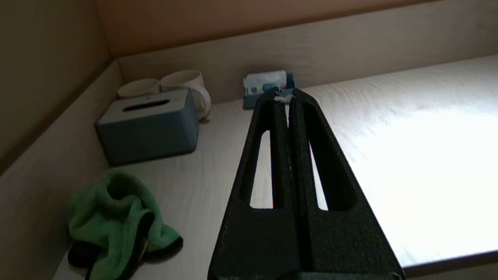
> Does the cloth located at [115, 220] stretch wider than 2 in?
yes
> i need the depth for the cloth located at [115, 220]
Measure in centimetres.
45.4 cm
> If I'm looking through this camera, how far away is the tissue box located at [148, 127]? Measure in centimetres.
62.9 cm
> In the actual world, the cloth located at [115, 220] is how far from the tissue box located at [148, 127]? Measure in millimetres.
207 mm
